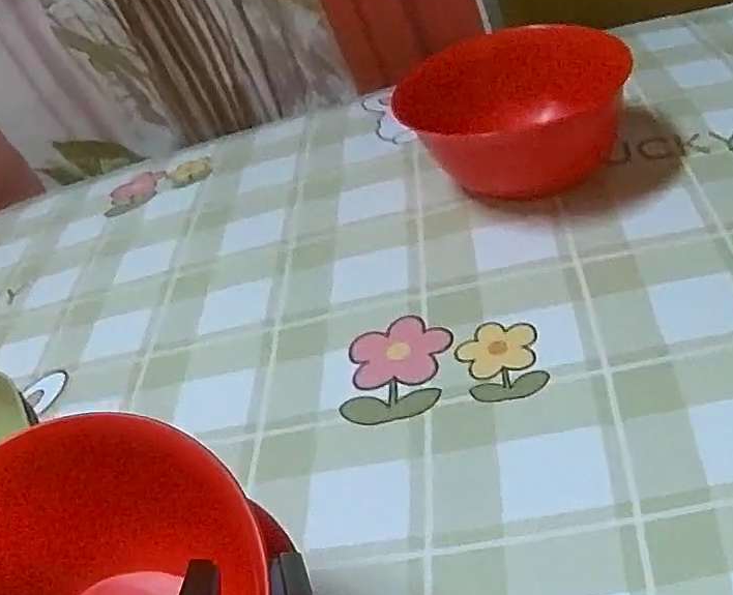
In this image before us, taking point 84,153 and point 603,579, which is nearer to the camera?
point 603,579

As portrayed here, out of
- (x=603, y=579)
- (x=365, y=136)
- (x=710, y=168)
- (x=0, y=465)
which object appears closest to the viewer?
(x=0, y=465)

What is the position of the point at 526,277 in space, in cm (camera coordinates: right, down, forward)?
(6.6, -0.9, 31.5)

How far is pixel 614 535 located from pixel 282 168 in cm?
31.1

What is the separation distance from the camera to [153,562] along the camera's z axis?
0.613 ft

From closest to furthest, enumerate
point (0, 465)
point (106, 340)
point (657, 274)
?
point (0, 465) < point (657, 274) < point (106, 340)

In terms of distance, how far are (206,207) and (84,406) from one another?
0.511ft

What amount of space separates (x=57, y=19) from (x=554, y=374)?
443 mm

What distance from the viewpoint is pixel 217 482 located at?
0.530 feet

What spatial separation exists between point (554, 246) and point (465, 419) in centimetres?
9.7

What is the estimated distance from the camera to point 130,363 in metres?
0.355

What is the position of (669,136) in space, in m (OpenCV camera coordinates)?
(0.153, -0.083, 0.364)

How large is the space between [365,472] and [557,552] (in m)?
0.075

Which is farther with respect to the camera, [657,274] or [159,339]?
[159,339]

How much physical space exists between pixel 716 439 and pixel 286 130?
35.1cm

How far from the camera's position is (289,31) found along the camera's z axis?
0.530m

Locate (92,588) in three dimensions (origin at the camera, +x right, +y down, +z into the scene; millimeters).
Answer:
(-72, 78, 188)

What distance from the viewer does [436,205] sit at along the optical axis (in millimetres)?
376

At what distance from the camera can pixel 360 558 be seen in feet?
0.773

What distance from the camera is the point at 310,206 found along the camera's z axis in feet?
1.350

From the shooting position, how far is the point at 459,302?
0.317m

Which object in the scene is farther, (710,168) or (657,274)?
(710,168)

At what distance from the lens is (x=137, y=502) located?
0.601ft
